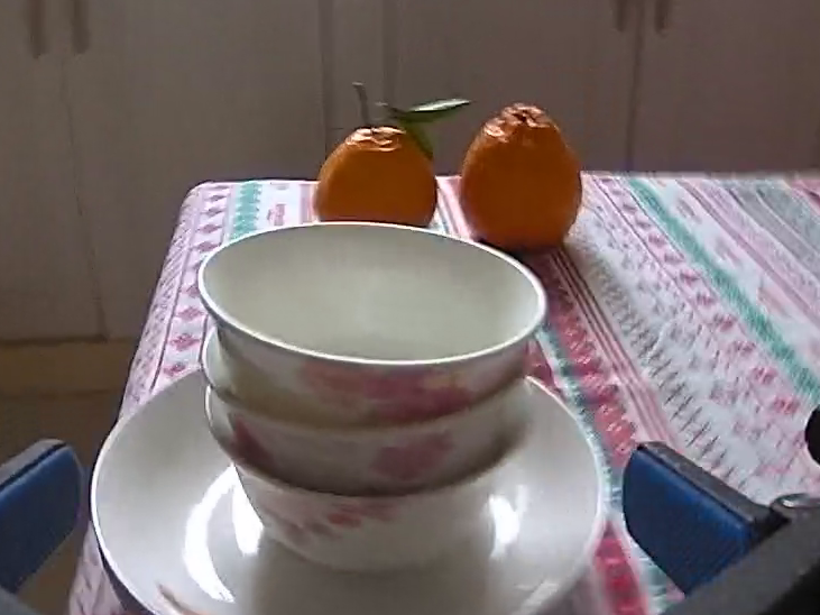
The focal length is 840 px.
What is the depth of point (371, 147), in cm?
51.2
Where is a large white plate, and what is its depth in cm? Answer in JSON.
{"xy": [183, 543], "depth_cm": 27.8}
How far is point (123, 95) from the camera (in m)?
1.127
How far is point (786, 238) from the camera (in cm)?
56.5
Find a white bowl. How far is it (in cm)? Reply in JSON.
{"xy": [339, 320], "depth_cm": 29.5}
